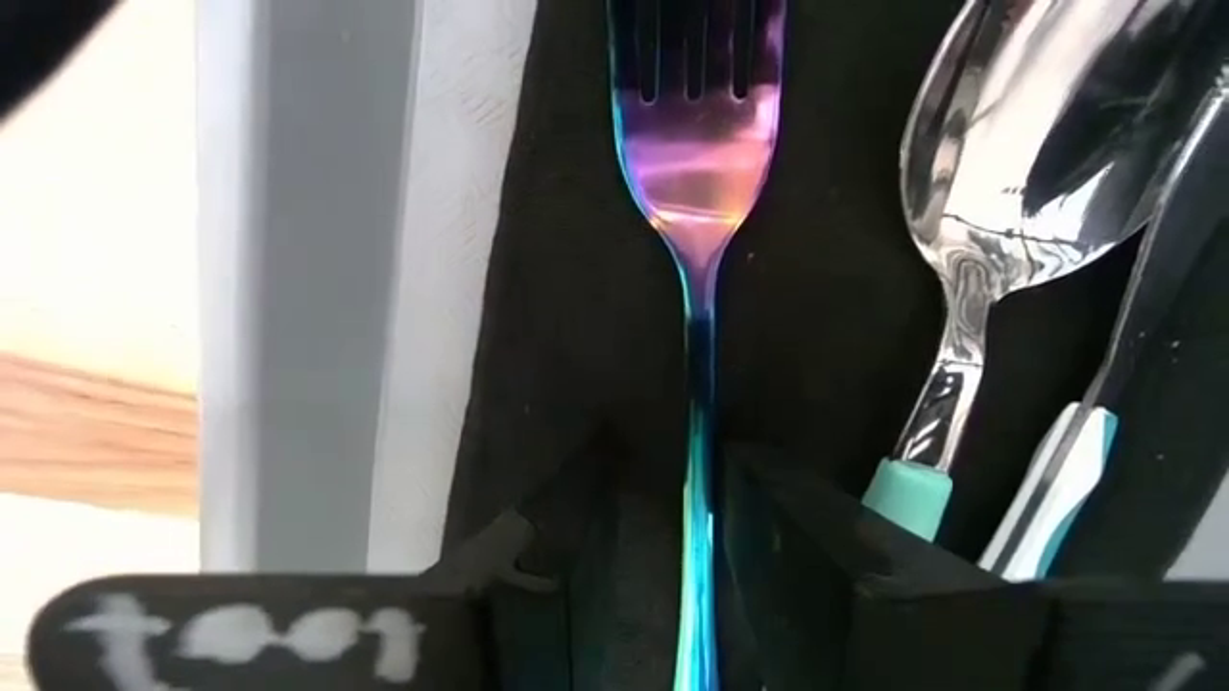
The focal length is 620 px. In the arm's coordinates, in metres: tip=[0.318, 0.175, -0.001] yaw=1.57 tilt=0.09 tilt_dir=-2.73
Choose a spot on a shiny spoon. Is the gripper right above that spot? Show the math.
Shiny spoon: pixel (999, 175)
Spot straight below the gripper: (676, 460)
Error right in the picture ≈ 0.045 m
Error up in the picture ≈ 0.048 m
Picture right, in the arm's axes = (cos(yaw), sin(yaw)) = (cos(1.57), sin(1.57)) = (0.001, 1.000)
Picture up, in the arm's axes = (-sin(yaw), cos(yaw)) = (-1.000, 0.001)
Move = error right × picture right + error up × picture up = 0.045 × (0.001, 1.000) + 0.048 × (-1.000, 0.001) = (-0.048, 0.045) m
New position = tip + move = (0.318, 0.175) + (-0.048, 0.045) = (0.270, 0.220) m
Distance to move = √((-0.048)² + 0.045²) = 0.066 m
Lined up (within 0.02 m)? 0.066 ≥ 0.02, so no
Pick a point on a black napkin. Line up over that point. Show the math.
Black napkin: pixel (559, 288)
Spot straight below the gripper: (676, 460)
Error right in the picture ≈ -0.020 m
Error up in the picture ≈ 0.030 m
Picture right, in the arm's axes = (cos(yaw), sin(yaw)) = (cos(1.57), sin(1.57)) = (0.001, 1.000)
Picture up, in the arm's axes = (-sin(yaw), cos(yaw)) = (-1.000, 0.001)
Move = error right × picture right + error up × picture up = -0.020 × (0.001, 1.000) + 0.030 × (-1.000, 0.001) = (-0.030, -0.020) m
New position = tip + move = (0.318, 0.175) + (-0.030, -0.020) = (0.288, 0.155) m
Distance to move = √((-0.030)² + (-0.020)²) = 0.036 m
Already lined up (within 0.02 m)? 0.036 ≥ 0.02, so no
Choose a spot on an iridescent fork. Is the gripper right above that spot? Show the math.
Iridescent fork: pixel (696, 175)
Spot straight below the gripper: (676, 460)
Error right in the picture ≈ 0.002 m
Error up in the picture ≈ 0.048 m
Picture right, in the arm's axes = (cos(yaw), sin(yaw)) = (cos(1.57), sin(1.57)) = (0.001, 1.000)
Picture up, in the arm's axes = (-sin(yaw), cos(yaw)) = (-1.000, 0.001)
Move = error right × picture right + error up × picture up = 0.002 × (0.001, 1.000) + 0.048 × (-1.000, 0.001) = (-0.048, 0.002) m
New position = tip + move = (0.318, 0.175) + (-0.048, 0.002) = (0.270, 0.177) m
Distance to move = √((-0.048)² + 0.002²) = 0.048 m
Lined up (within 0.02 m)? 0.048 ≥ 0.02, so no
